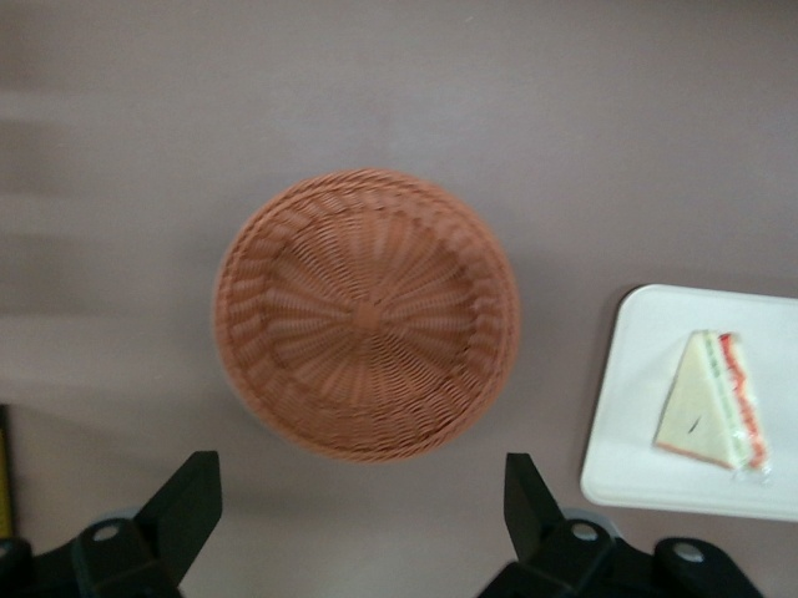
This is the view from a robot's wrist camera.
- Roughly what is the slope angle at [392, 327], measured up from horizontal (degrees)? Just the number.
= 1
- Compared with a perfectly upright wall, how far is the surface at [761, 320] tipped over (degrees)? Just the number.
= 90
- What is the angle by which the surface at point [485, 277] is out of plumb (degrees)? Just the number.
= 29
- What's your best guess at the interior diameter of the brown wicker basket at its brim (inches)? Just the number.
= 10.8
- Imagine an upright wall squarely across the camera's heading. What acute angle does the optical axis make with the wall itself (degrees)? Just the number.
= 13
